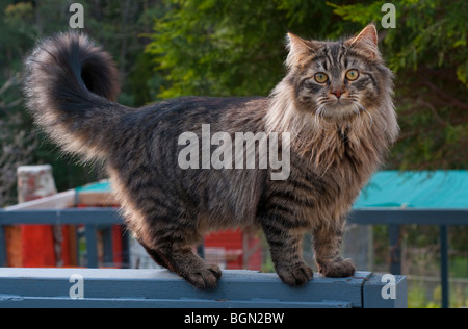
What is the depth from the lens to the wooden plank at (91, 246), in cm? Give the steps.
Opposite edges: (90, 224), (92, 267)
Actual span across the view ≈ 37.5 cm
Apparent span = √((92 − 90)² + (267 − 224)²) = 43 px
Focal length ≈ 610 px
Depth = focal length × actual span / apparent span = 610 × 37.5 / 43 = 532.0 cm
